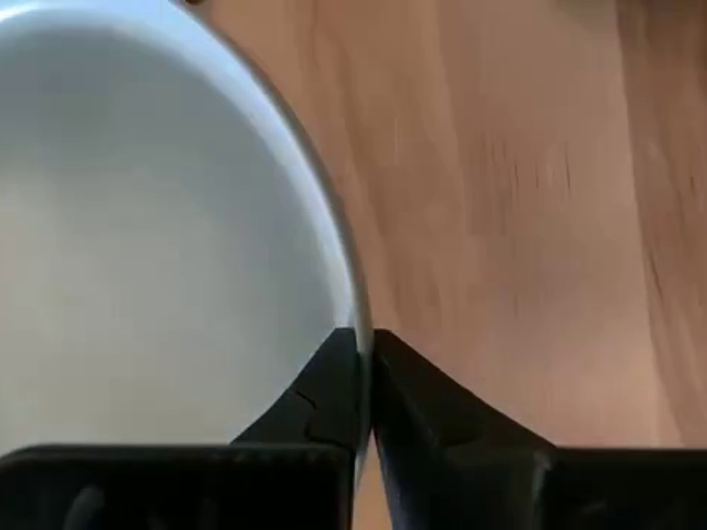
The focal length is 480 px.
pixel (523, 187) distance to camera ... 143 mm
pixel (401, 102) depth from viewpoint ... 146 mm
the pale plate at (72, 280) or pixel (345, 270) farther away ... the pale plate at (72, 280)
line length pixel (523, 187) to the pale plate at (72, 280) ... 136 mm
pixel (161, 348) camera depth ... 130 mm
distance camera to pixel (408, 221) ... 153 mm
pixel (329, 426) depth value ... 62 mm
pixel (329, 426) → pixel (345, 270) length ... 46 mm
